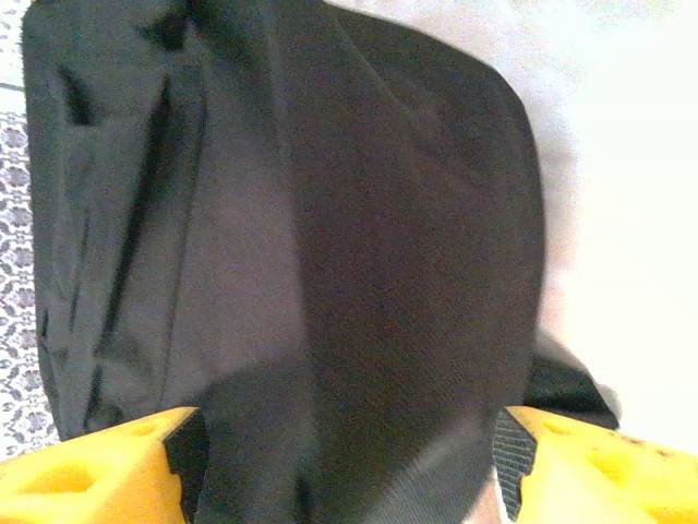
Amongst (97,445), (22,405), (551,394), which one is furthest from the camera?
(22,405)

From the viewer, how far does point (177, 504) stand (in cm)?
8.0

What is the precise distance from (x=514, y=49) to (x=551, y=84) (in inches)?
0.99

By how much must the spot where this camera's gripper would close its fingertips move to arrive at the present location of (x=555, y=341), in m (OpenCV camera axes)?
(0.089, -0.003, 0.092)

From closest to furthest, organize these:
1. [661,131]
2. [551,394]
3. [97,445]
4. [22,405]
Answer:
[97,445] < [661,131] < [551,394] < [22,405]

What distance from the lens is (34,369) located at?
620 mm

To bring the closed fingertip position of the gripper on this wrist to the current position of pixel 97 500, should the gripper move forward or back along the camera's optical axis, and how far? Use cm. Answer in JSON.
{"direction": "back", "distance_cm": 3.6}

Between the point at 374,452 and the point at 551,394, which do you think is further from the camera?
the point at 551,394

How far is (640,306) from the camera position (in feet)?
0.536

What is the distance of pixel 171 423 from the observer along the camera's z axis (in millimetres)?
81

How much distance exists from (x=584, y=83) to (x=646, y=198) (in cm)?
5.3

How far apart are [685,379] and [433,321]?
0.413 feet

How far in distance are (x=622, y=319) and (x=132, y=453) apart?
0.571ft

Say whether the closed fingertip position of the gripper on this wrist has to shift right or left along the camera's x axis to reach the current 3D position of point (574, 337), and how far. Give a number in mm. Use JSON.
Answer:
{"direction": "right", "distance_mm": 94}

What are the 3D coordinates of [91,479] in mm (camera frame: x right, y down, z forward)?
(-43, 36, 71)

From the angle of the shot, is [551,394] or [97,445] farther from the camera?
[551,394]

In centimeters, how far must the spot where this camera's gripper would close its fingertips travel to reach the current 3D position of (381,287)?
3.3

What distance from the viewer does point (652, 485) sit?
0.203 feet

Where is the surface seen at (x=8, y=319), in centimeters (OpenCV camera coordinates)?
(-48.6, 7.5, 60.5)

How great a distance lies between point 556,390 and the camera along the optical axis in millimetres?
183

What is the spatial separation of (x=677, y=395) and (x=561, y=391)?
0.132 feet

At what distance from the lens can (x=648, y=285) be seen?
16.1 cm

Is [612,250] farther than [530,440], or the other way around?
[612,250]

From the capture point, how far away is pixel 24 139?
2.099 feet

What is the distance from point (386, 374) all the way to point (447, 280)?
26mm

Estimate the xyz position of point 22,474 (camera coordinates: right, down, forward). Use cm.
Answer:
(-4.9, 3.1, 6.4)

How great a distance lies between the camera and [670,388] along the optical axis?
0.519ft
